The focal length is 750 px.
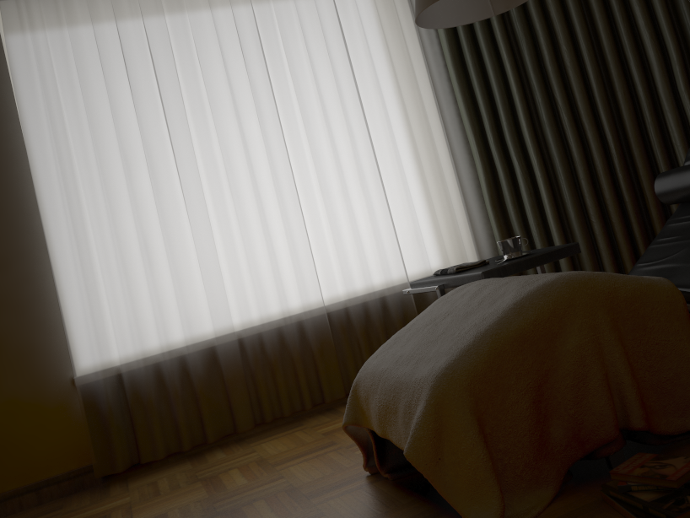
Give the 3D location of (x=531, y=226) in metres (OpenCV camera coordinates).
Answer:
(0.96, -0.17, 3.79)

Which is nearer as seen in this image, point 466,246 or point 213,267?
point 213,267

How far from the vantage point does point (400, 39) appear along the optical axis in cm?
392

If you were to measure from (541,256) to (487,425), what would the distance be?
1.13m

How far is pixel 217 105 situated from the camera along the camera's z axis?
358 centimetres

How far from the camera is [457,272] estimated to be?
298 cm

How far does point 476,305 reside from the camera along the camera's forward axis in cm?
214

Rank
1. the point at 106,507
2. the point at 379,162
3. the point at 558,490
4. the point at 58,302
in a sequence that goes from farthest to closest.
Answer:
the point at 379,162 > the point at 58,302 > the point at 106,507 > the point at 558,490

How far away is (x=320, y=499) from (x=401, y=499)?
12.4 inches

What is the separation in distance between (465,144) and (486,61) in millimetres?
466

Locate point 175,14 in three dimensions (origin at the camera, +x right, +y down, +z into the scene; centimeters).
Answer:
(-82, -118, 353)

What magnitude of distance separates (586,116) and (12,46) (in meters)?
2.73

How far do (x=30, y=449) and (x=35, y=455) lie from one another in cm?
3

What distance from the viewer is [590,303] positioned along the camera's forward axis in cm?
198

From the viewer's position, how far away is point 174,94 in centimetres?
351

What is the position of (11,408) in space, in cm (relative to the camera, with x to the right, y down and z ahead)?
(-143, 63, 333)

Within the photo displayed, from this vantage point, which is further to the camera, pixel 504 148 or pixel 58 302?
pixel 504 148

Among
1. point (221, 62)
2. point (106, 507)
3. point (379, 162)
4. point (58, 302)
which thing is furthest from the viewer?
point (379, 162)

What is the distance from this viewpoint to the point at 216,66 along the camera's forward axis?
3613mm

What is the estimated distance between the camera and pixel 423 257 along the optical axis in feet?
12.6

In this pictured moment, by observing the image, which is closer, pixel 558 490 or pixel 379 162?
pixel 558 490

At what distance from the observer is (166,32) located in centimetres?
352

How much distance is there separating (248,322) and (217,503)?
1.05 metres
